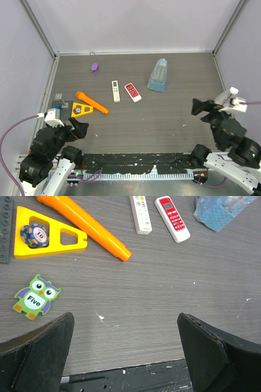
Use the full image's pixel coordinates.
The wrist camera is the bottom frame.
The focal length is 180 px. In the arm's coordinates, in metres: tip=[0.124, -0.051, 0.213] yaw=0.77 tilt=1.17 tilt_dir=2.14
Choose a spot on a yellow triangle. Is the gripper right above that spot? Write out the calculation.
Yellow triangle: at (50, 238)
Where the gripper would land: (83, 329)
Offset right in the image: about -0.075 m
Offset up in the image: about 0.161 m
Image right, in the arm's axes = (cos(yaw), sin(yaw)) = (cos(0.77), sin(0.77)) = (0.718, 0.696)
Image up, in the arm's axes = (-sin(yaw), cos(yaw)) = (-0.696, 0.718)
Move = offset right * image right + offset up * image up = -0.075 * (0.718, 0.696) + 0.161 * (-0.696, 0.718) = (-0.166, 0.063) m
Goal = tip + move = (0.124, -0.051) + (-0.166, 0.063) = (-0.042, 0.012) m
Length of the move = sqrt((-0.166)^2 + 0.063^2) = 0.178 m
Lined up (within 0.02 m)? 0.178 >= 0.02, so no
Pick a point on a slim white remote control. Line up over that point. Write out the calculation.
Slim white remote control: at (140, 213)
Where the gripper would land: (83, 329)
Offset right in the image: about 0.112 m
Offset up in the image: about 0.280 m
Image right, in the arm's axes = (cos(yaw), sin(yaw)) = (cos(0.77), sin(0.77)) = (0.718, 0.696)
Image up, in the arm's axes = (-sin(yaw), cos(yaw)) = (-0.696, 0.718)
Move = offset right * image right + offset up * image up = 0.112 * (0.718, 0.696) + 0.280 * (-0.696, 0.718) = (-0.114, 0.279) m
Goal = tip + move = (0.124, -0.051) + (-0.114, 0.279) = (0.010, 0.228) m
Length of the move = sqrt((-0.114)^2 + 0.279^2) = 0.301 m
Already lined up (within 0.02 m)? 0.301 >= 0.02, so no
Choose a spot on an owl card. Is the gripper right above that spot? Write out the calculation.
Owl card: at (35, 296)
Where the gripper would land: (83, 329)
Offset right in the image: about -0.086 m
Offset up in the image: about 0.050 m
Image right, in the arm's axes = (cos(yaw), sin(yaw)) = (cos(0.77), sin(0.77)) = (0.718, 0.696)
Image up, in the arm's axes = (-sin(yaw), cos(yaw)) = (-0.696, 0.718)
Move = offset right * image right + offset up * image up = -0.086 * (0.718, 0.696) + 0.050 * (-0.696, 0.718) = (-0.097, -0.024) m
Goal = tip + move = (0.124, -0.051) + (-0.097, -0.024) = (0.027, -0.075) m
Length of the move = sqrt((-0.097)^2 + (-0.024)^2) = 0.100 m
Lined up (within 0.02 m)? 0.100 >= 0.02, so no
